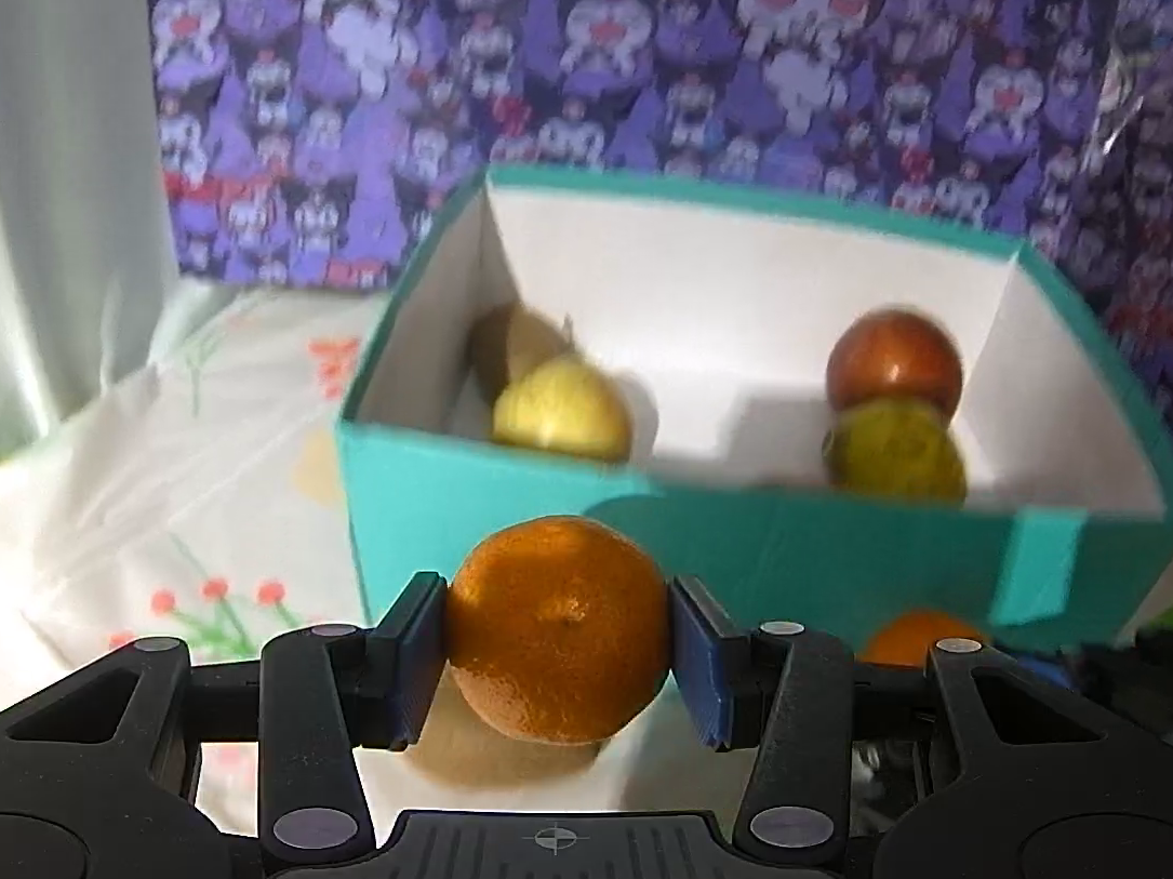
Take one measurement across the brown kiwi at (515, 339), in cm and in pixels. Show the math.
Real size ≈ 4.7 cm
Opposite edges: (472, 369), (545, 319)
Size in pixels = sqrt((545 - 472)^2 + (369 - 319)^2) = 88 px
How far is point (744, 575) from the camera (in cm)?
23.3
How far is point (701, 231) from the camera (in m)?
0.391
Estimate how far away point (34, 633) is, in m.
0.274
